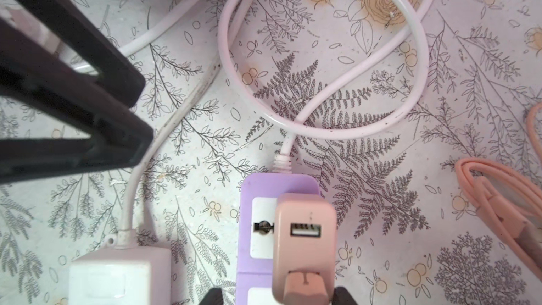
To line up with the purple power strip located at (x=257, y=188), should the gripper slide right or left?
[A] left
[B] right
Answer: [A] left
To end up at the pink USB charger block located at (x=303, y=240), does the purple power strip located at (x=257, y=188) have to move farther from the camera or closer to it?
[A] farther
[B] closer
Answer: [B] closer
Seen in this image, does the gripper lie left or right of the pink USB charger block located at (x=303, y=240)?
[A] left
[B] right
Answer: [A] left
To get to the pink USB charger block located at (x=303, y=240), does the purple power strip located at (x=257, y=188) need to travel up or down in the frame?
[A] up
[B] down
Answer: [B] down
